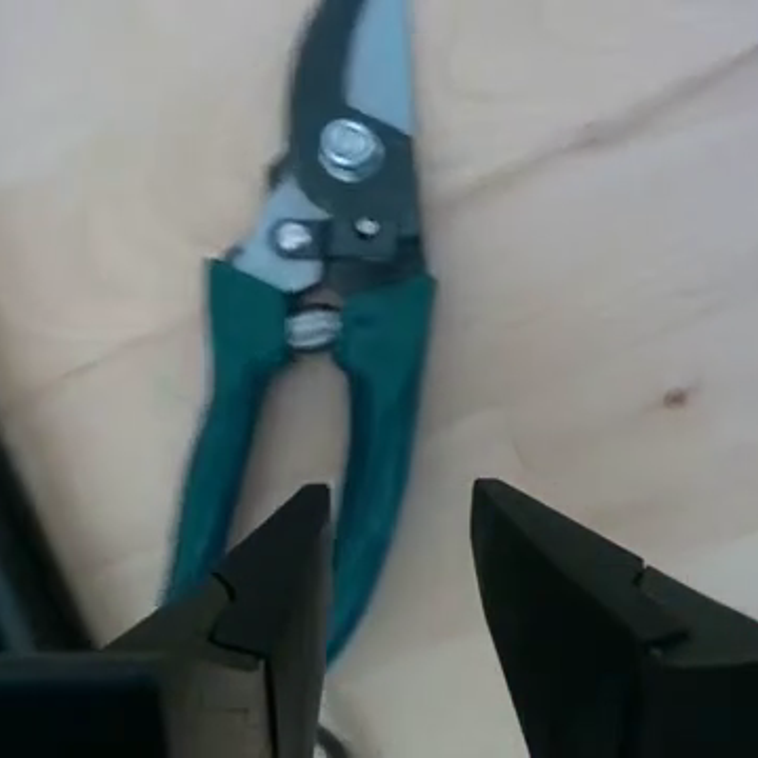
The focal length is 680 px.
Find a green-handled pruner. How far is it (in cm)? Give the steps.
Location: (333, 249)
Endpoints: (209, 307), (426, 337)
Span in the image = √((426 − 209)² + (337 − 307)²) = 219 px
Physical span ≈ 4.7 cm
Distance = focal length × physical span / span in the image = 680 × 4.7 / 219 = 14.6 cm
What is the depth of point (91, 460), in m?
0.17
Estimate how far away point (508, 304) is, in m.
0.15
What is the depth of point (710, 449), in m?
0.15
